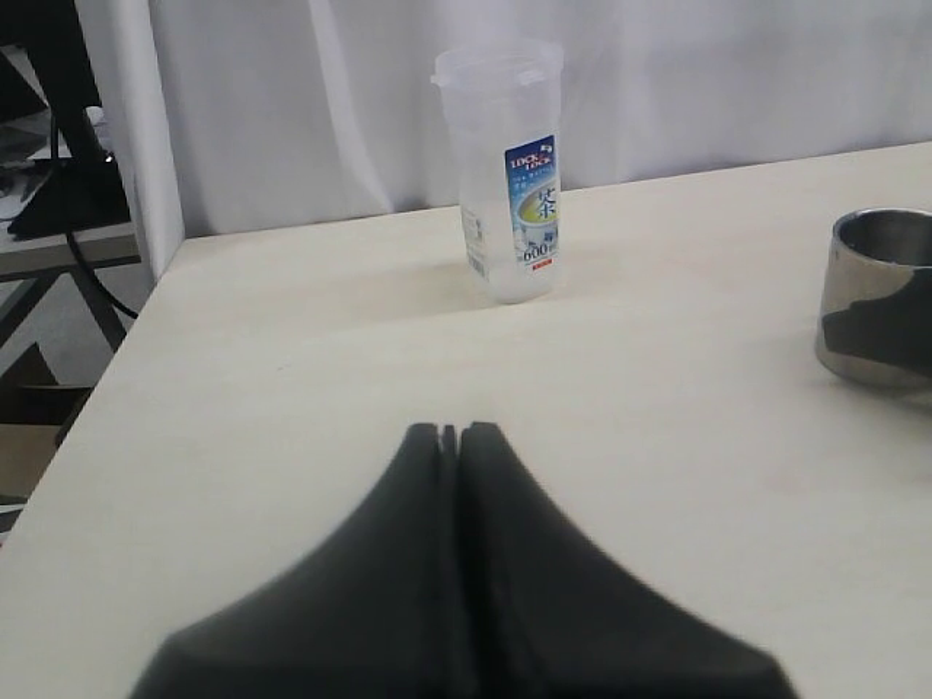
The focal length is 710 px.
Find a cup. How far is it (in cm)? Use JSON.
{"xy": [881, 248], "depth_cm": 41.9}
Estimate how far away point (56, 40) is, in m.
0.68
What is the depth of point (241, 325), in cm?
54.2
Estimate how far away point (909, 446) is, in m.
0.37
